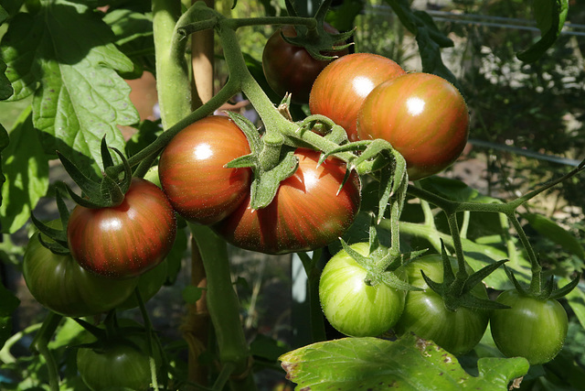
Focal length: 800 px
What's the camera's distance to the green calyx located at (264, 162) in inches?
12.7 inches
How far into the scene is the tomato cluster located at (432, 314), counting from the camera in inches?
14.0 inches
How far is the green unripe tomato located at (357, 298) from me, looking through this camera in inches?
13.2 inches
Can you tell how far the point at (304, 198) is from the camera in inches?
12.8 inches
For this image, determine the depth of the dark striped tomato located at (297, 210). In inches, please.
12.8 inches
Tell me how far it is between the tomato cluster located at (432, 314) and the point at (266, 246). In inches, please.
3.2 inches
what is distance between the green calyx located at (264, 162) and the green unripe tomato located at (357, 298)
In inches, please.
2.7 inches
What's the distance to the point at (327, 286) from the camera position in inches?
13.6 inches
